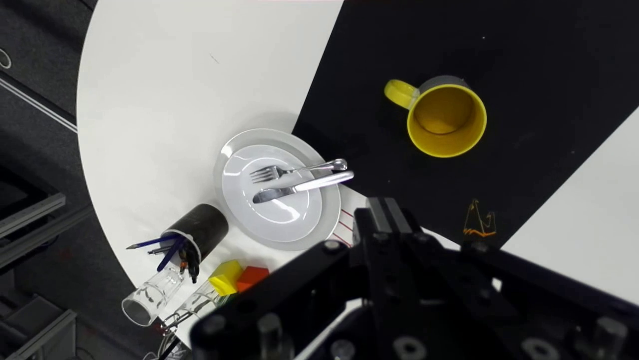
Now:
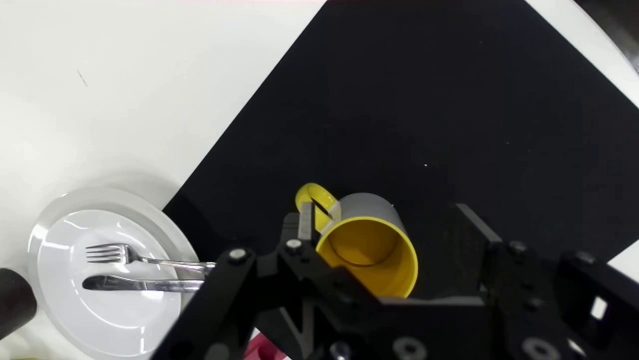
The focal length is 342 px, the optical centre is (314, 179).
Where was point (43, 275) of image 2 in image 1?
[228, 199]
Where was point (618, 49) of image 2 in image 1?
out of view
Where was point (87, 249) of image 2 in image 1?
[250, 174]
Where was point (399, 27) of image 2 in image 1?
out of view
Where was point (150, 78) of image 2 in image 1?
[259, 41]
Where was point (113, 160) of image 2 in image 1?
[249, 109]
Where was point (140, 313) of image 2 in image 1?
[295, 210]
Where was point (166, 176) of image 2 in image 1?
[287, 110]
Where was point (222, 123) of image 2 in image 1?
[316, 58]
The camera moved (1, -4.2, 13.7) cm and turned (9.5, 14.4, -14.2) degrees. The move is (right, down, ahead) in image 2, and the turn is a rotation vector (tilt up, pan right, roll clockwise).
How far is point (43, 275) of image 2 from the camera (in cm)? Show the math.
Same point in image 1: (228, 199)
Lens distortion: small
With the camera's turn undone = (228, 199) rotated by (-9.5, -14.4, 14.2) degrees = (116, 226)
Shift in x = 116 − 43 = 73 px
Pixels from centre = 116 − 314 = -198 px
Depth = (focal length × move right − pixels from centre × move ahead) / shift = (342 × 1 − (-198) × 13.7) / 73 = (342 − (-2712.6)) / 73 = 3054.6 / 73 = 41.8 cm
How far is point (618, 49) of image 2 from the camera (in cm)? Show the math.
Same point in image 1: out of view, so can't triangulate
Depth by eye ≈ 29.3 cm
